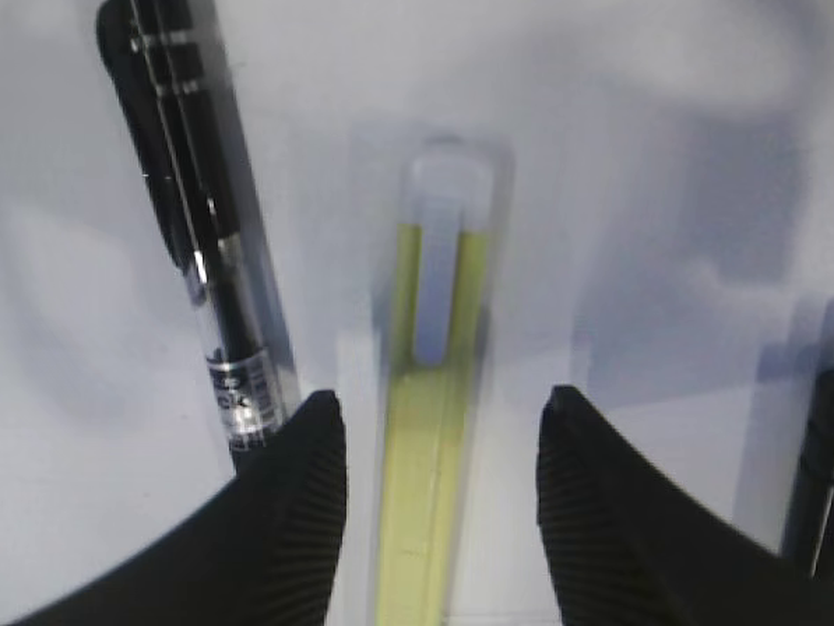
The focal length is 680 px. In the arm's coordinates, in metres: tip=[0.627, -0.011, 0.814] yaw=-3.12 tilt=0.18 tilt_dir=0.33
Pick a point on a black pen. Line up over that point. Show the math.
Black pen: pixel (144, 21)
Going straight down, the gripper lands at: (441, 394)
Gap right in the image ≈ -0.049 m
Gap up in the image ≈ 0.062 m
Image right, in the arm's axes = (cos(yaw), sin(yaw)) = (cos(-3.12), sin(-3.12)) = (-1.000, -0.022)
Image up, in the arm's axes = (-sin(yaw), cos(yaw)) = (0.022, -1.000)
Move = gap right · image right + gap up · image up = -0.049 · (-1.000, -0.022) + 0.062 · (0.022, -1.000) = (0.050, -0.061) m
Target = tip + move = (0.627, -0.011) + (0.050, -0.061) = (0.677, -0.072) m
Length of the move = √(0.050² + (-0.061)²) = 0.079 m
Lined up already (within 0.02 m)? 0.079 ≥ 0.02, so no
